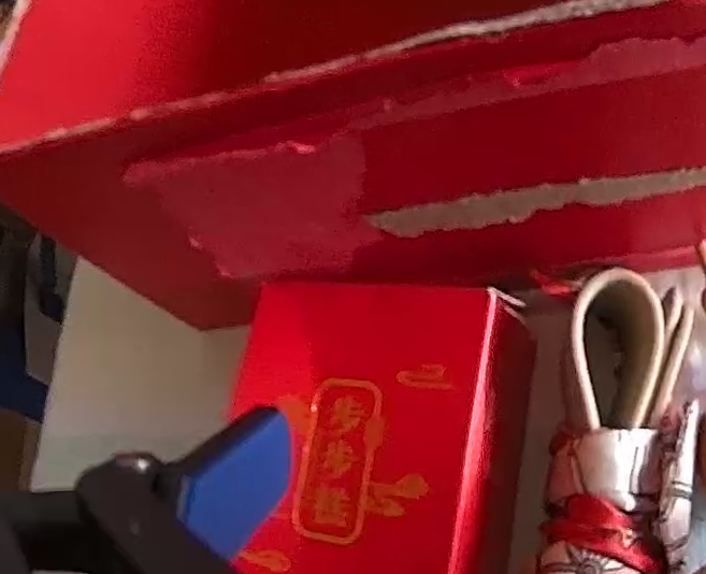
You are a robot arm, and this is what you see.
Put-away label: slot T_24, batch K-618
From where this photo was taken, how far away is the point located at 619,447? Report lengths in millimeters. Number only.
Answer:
197
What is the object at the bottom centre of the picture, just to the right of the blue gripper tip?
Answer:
A red box
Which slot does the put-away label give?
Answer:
The label gives slot T_24.
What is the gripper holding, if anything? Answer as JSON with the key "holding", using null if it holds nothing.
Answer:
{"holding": null}
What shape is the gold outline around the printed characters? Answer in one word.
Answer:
Rectangle
